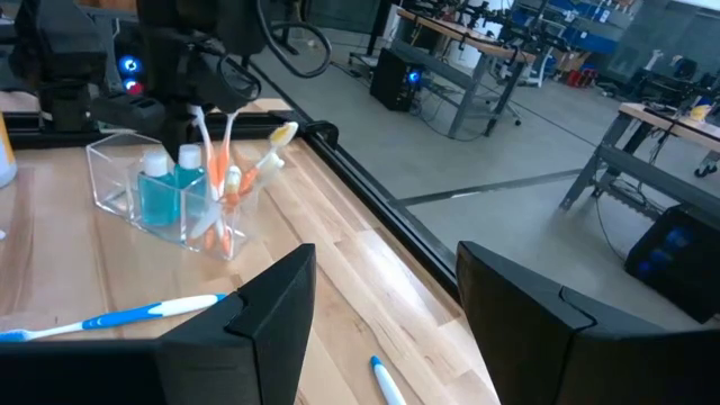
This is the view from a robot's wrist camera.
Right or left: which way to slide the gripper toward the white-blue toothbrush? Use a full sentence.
With respect to the fingers, the white-blue toothbrush is located on the left.
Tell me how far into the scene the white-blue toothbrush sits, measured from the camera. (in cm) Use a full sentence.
The estimated depth of the white-blue toothbrush from the camera is 34.0 cm.
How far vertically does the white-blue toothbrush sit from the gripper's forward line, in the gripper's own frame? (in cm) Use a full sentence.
In the wrist camera image, the vertical offset of the white-blue toothbrush from the gripper's pointing line is 16.0 cm down.
